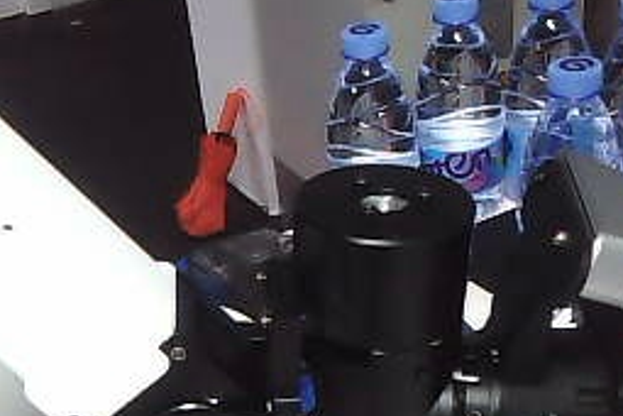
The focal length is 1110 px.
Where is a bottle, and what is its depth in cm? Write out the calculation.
Pixel: (372, 113)
Edges: (333, 94), (404, 94)
Size in the image = 404 - 333 = 71 px
Real size ≈ 5.0 cm
Depth = focal length * real size / size in the image = 1110 * 5.0 / 71 = 78.2 cm
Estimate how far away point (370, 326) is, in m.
0.372
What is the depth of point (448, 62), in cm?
81.5
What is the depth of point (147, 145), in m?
2.980
